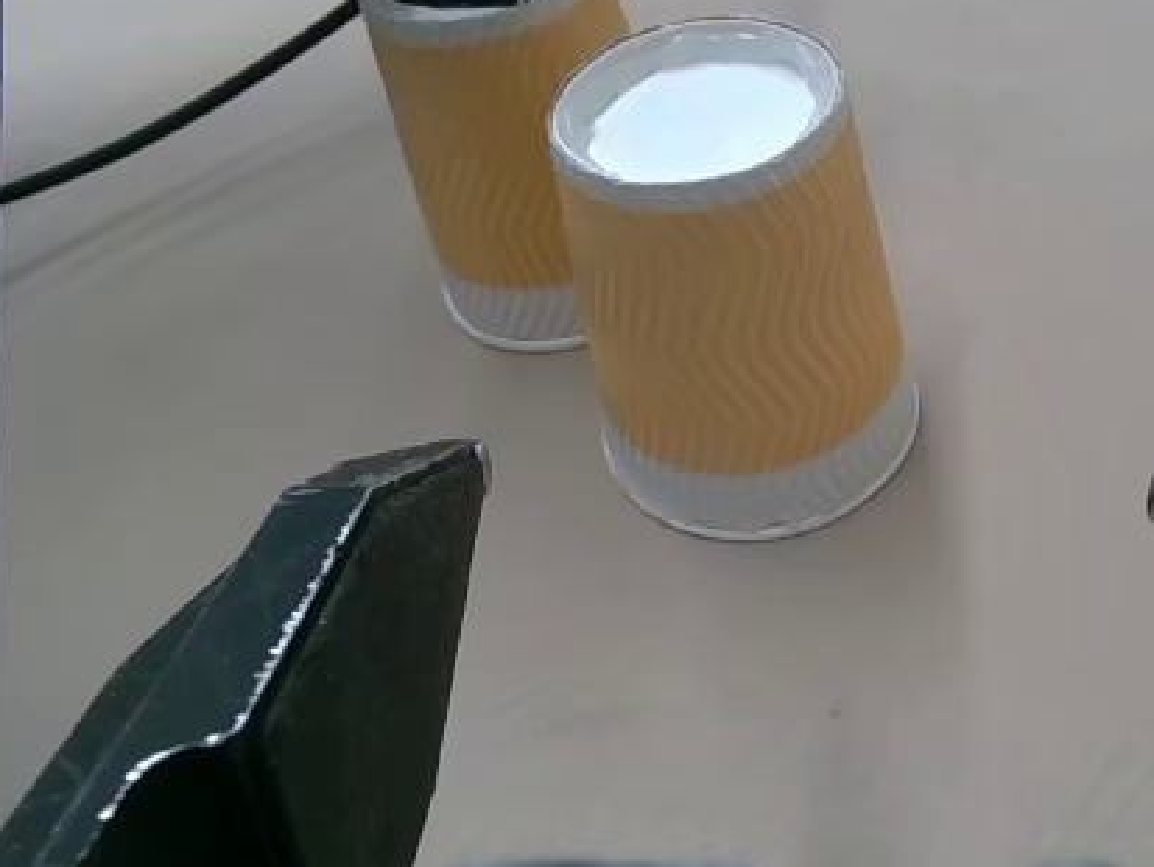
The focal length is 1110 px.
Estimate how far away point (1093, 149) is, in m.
0.312
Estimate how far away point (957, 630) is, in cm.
21.9
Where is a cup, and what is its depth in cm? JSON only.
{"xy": [730, 267], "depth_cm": 18.6}
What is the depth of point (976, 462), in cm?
24.5
